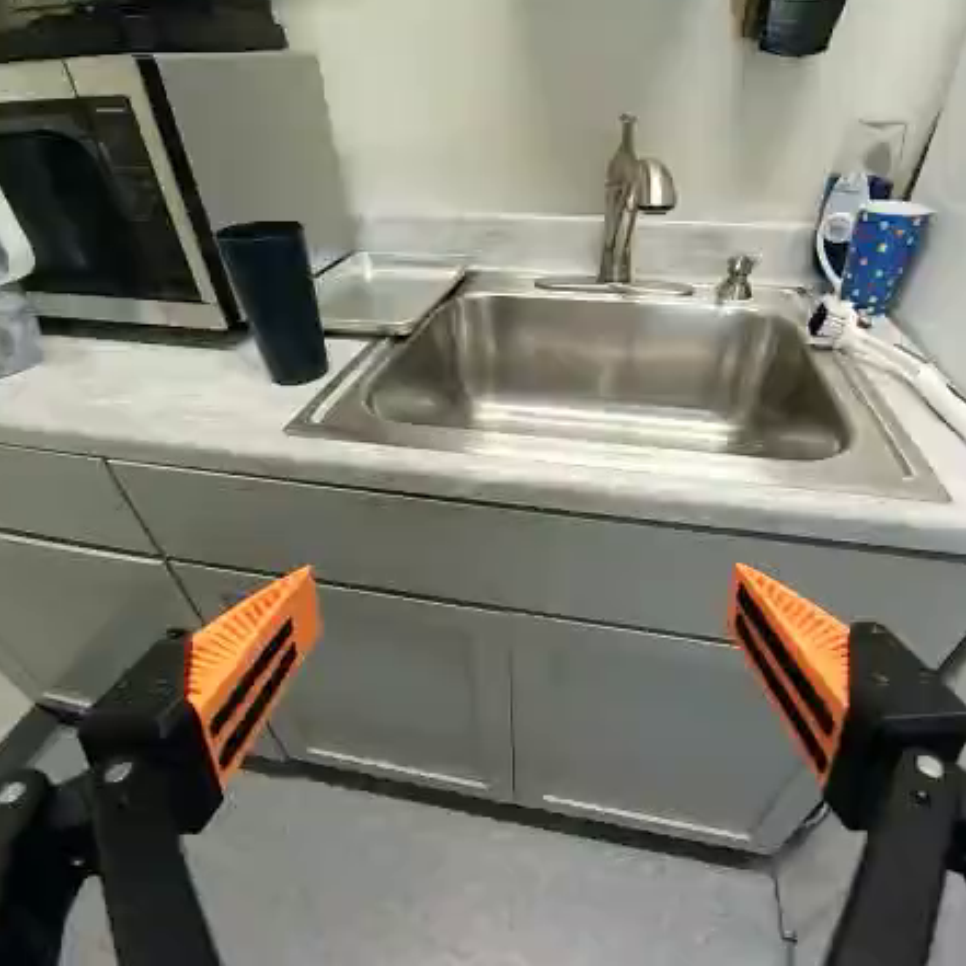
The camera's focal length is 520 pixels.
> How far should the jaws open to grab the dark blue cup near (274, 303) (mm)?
about 76 millimeters
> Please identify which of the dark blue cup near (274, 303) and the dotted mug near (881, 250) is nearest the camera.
the dark blue cup
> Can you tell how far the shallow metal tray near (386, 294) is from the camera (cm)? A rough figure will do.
about 79 centimeters
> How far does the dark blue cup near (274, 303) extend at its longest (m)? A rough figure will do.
about 0.18 meters
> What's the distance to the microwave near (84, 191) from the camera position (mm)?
about 579 millimeters
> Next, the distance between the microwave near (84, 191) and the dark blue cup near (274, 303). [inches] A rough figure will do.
about 11 inches
